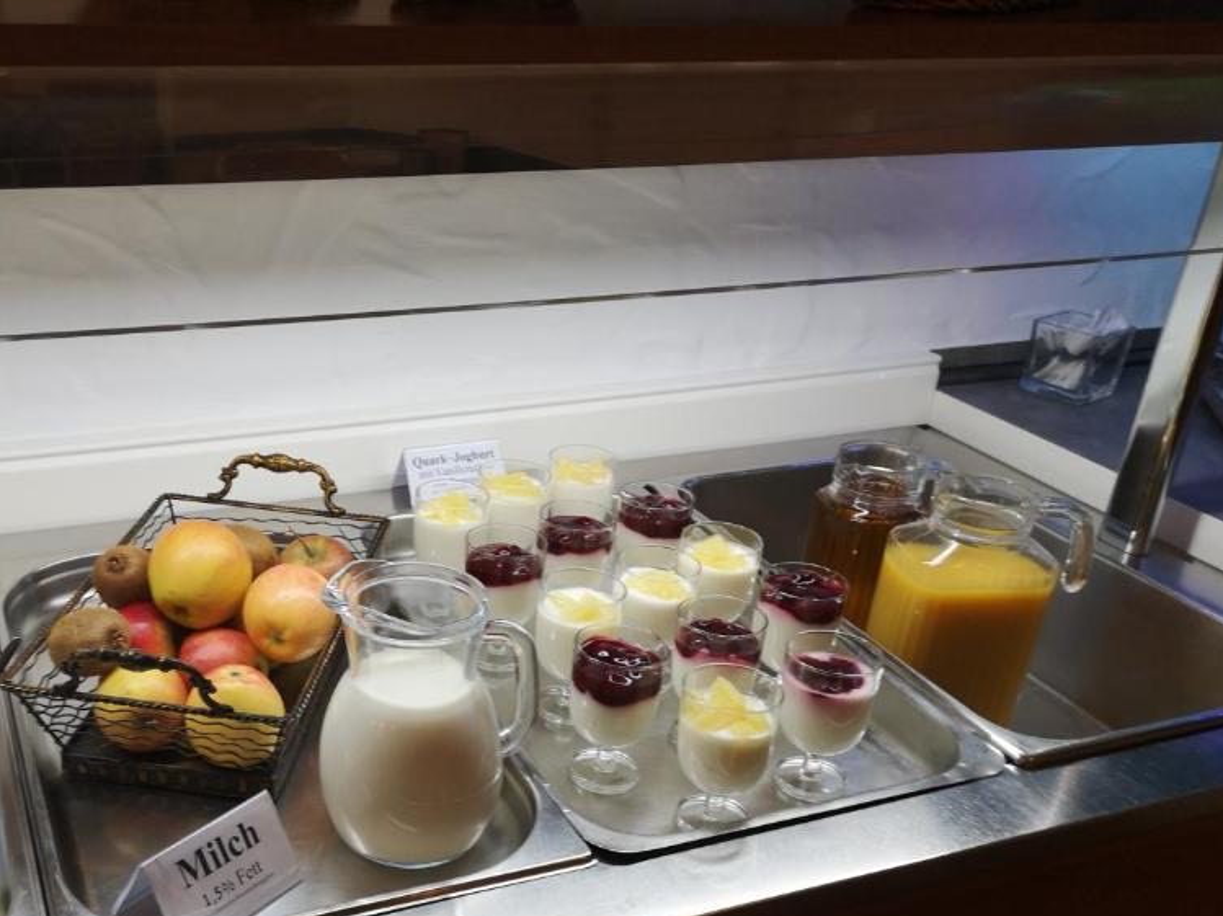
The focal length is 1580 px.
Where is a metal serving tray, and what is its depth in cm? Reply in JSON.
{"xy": [160, 818], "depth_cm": 100.1}
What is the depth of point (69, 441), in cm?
126.6
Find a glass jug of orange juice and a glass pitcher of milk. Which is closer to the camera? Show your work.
Glass jug of orange juice: pixel (975, 586), depth ≈ 112.2 cm
Glass pitcher of milk: pixel (417, 712), depth ≈ 88.9 cm
Compare the depths: 88.9 < 112.2
Answer: glass pitcher of milk
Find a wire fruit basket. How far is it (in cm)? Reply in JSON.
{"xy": [204, 720], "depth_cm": 96.3}
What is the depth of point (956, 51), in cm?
88.3
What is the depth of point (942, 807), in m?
0.991
